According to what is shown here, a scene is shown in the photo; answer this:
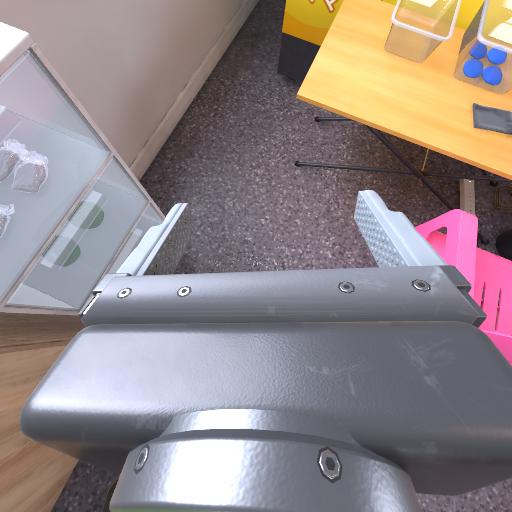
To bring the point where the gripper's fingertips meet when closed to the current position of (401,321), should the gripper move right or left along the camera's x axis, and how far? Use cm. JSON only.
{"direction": "right", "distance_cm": 2.8}

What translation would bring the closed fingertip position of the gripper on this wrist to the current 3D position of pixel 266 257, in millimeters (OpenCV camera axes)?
(42, 39, 1003)

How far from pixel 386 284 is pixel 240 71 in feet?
6.036

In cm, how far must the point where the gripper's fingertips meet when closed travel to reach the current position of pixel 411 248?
8.7

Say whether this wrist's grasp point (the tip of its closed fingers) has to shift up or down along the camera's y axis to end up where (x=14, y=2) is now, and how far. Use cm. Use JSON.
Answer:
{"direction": "up", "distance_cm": 57.9}

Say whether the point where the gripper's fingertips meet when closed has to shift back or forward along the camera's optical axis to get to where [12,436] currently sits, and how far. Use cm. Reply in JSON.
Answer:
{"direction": "forward", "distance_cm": 32.7}

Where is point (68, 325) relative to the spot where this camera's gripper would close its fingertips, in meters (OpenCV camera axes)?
(-0.534, 0.225, 0.497)

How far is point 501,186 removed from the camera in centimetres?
134.1

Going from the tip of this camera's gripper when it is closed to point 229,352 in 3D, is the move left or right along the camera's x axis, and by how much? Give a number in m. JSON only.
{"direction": "left", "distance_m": 0.017}

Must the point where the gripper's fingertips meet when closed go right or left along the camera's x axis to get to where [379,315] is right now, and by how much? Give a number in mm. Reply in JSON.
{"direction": "right", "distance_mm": 22}

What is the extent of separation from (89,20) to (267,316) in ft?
3.712

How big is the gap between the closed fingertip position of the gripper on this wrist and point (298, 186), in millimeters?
1194

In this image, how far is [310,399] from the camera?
4.7cm

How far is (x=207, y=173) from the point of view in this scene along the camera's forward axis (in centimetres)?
127.4

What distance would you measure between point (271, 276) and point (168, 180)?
1.328m

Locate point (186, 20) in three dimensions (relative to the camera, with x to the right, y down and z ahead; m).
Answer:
(-0.329, -1.116, 1.116)

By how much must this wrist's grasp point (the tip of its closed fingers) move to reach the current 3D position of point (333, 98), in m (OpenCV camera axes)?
(0.248, -0.493, 0.622)

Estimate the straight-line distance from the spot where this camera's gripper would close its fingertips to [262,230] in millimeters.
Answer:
1046

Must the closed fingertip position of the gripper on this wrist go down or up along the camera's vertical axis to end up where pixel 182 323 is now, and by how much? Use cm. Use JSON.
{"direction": "down", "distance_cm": 5.1}

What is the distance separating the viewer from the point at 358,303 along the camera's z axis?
6.5 cm
